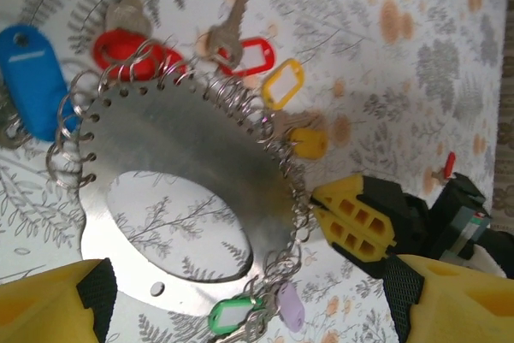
If this image were projected onto a thin translucent screen, which side of the blue key at (28, 63) would the red tag at (258, 57) seem to be on, left or right, to someone standing beside the projector? Answer in JSON.
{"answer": "right"}

To grab the blue key at (28, 63) from the side while staying clear of the red tag at (258, 57), approach from its right or left side, camera's view? Answer in JSON.
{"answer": "left"}

